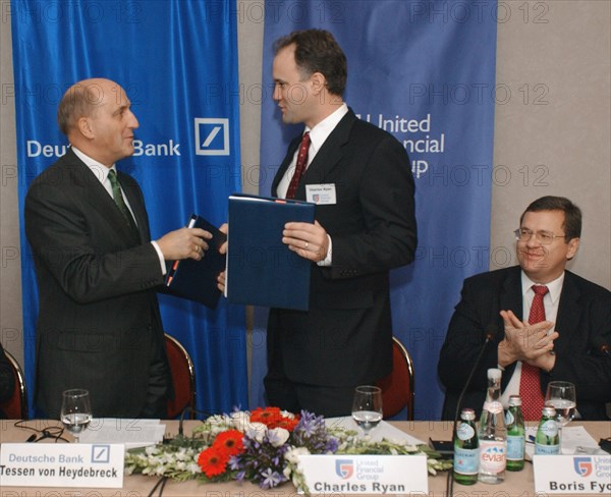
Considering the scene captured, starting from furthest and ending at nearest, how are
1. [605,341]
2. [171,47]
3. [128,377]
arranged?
[171,47], [128,377], [605,341]

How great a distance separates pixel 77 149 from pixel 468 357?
198 centimetres

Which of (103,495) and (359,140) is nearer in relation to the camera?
(103,495)

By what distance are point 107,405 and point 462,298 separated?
1725 mm

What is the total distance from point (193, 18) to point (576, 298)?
8.30 feet

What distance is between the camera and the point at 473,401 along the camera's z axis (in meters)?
3.44

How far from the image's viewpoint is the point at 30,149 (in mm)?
4359

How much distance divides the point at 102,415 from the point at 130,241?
753 mm

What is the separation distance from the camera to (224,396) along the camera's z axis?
4.61 metres

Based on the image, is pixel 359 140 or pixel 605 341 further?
pixel 359 140

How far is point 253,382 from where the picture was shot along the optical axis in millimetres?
4602

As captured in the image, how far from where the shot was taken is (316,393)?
3436mm

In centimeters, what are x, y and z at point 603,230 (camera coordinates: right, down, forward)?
(179, -11, 468)

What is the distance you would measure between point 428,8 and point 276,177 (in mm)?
1448

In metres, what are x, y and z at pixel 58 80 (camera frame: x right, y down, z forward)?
(-1.38, -0.93, 4.34)

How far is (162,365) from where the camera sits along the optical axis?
3621 millimetres

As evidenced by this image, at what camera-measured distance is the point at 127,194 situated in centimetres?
360

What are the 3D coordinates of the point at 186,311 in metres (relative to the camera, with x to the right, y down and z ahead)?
(-0.70, 0.37, 4.58)

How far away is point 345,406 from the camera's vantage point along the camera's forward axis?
11.1 ft

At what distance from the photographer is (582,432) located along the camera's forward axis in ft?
8.82

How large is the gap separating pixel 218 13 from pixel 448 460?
297cm

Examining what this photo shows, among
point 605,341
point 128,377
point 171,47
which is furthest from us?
point 171,47

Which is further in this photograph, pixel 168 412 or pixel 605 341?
pixel 168 412
